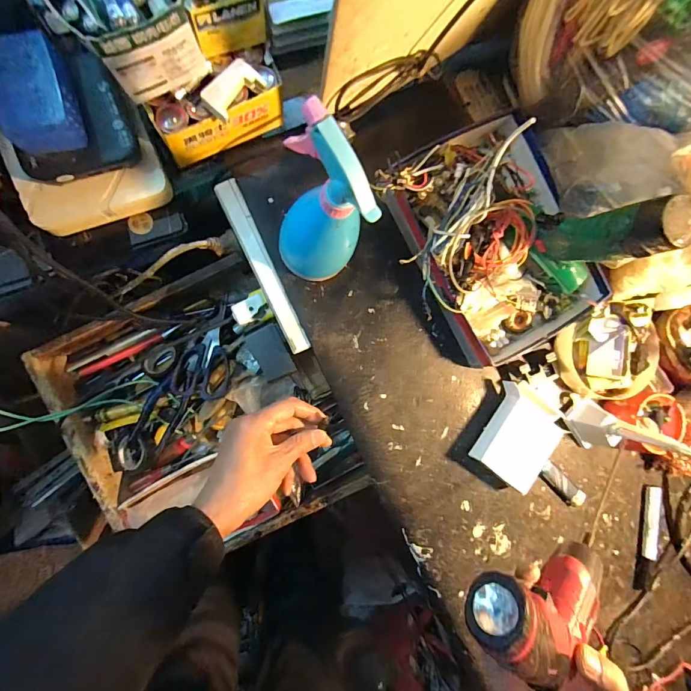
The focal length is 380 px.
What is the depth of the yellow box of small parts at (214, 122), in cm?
41.6
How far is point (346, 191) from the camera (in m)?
0.335
